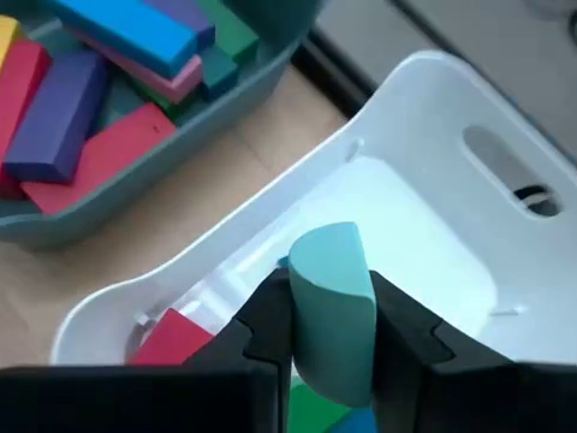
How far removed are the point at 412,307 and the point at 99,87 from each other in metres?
0.193

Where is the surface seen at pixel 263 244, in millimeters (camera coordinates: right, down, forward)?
(-13, 15, 205)

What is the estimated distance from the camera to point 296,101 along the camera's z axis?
240 mm

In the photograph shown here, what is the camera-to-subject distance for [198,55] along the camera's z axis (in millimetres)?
214

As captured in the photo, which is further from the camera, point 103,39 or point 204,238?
point 103,39

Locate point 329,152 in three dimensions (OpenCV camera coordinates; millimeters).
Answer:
(20, -30, 184)

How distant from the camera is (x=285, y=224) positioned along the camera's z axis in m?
0.211

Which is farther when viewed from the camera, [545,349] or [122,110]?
[122,110]

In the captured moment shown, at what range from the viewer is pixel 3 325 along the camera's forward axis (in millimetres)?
174

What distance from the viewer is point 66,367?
0.037 metres

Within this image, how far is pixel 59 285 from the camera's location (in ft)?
0.602

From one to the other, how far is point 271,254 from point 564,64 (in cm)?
183.6

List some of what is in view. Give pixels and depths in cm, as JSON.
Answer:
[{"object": "cyan block", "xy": [329, 306], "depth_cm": 7.6}, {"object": "white tray", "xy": [528, 289], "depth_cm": 20.3}]

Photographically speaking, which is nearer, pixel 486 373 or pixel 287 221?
pixel 486 373

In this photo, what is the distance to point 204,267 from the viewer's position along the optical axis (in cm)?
18.2

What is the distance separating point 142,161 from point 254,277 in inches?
3.14

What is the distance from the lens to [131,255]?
0.637 feet

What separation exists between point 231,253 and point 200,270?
0.023 metres
